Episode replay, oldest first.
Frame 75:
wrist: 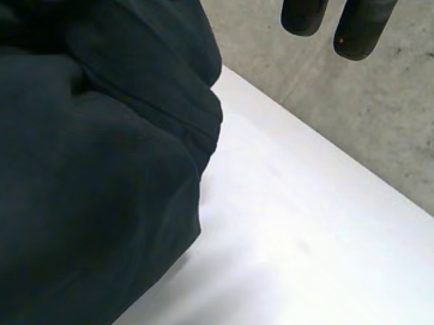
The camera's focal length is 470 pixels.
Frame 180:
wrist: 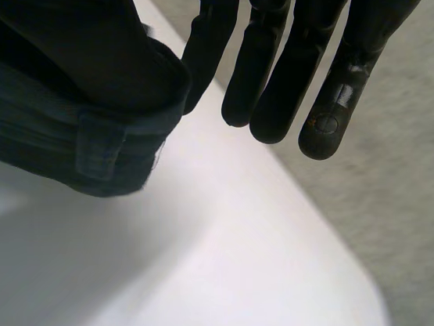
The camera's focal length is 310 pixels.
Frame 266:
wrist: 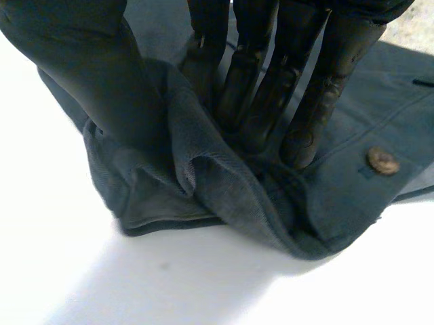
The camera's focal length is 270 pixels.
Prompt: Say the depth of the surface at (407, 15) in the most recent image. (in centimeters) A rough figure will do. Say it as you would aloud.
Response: fifty-seven centimetres

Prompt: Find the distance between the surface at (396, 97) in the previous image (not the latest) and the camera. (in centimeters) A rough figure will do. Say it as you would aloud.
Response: fifty-four centimetres

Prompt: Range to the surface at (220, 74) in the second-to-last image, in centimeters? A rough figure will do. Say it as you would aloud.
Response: sixty-five centimetres

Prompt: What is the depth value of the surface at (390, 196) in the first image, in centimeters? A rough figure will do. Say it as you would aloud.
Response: sixty-five centimetres

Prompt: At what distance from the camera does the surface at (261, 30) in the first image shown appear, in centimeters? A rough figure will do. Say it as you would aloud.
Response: seventy-five centimetres

